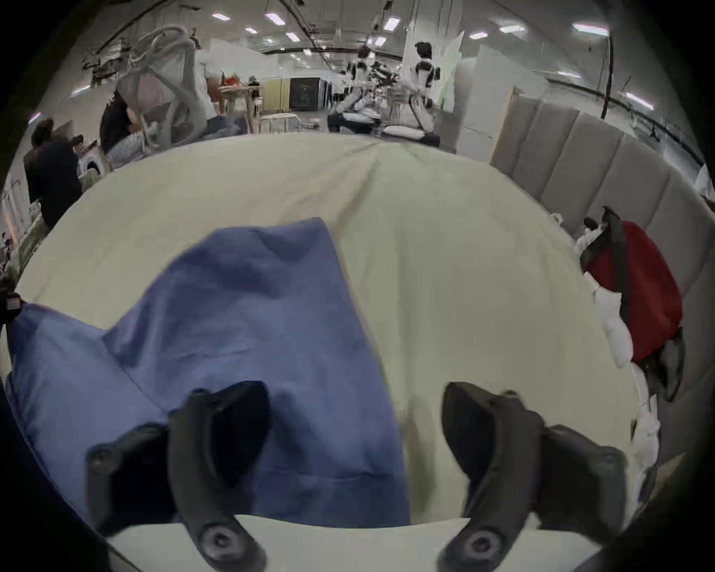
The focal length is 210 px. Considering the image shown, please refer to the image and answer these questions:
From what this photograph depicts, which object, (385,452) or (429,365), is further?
(429,365)

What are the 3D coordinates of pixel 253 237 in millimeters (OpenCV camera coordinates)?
(-85, -40, 159)

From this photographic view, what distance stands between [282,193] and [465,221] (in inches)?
9.75

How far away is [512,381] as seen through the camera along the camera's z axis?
0.385 feet

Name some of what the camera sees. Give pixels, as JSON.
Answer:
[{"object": "padded headboard", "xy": [580, 163]}, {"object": "red bag", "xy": [637, 294]}]

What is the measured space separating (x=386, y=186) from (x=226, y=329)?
28.1 centimetres

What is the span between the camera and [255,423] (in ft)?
0.24

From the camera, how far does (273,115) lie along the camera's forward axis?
129.8cm

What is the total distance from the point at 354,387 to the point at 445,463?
71 millimetres

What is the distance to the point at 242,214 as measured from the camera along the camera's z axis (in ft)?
0.69

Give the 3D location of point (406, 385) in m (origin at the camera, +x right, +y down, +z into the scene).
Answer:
(0.029, 0.059, 0.114)

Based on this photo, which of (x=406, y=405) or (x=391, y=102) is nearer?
(x=406, y=405)

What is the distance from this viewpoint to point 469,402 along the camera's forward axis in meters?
0.07

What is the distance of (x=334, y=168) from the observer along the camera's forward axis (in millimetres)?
327

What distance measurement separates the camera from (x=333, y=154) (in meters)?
0.39

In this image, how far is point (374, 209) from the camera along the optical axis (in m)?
0.24

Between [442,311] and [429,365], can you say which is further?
[442,311]

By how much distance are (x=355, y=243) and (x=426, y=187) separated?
0.21 meters
